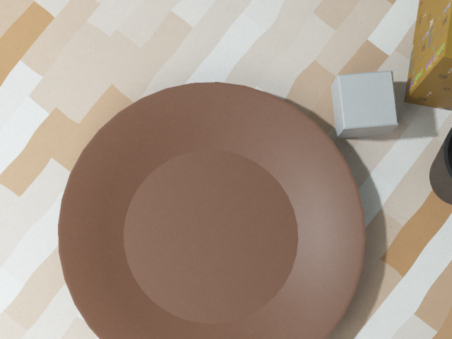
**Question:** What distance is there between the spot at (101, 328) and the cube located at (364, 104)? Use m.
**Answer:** 0.28

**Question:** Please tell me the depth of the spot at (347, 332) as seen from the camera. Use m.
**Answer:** 1.34

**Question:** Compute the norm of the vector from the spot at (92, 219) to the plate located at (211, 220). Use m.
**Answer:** 0.10

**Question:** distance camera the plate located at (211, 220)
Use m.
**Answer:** 1.35

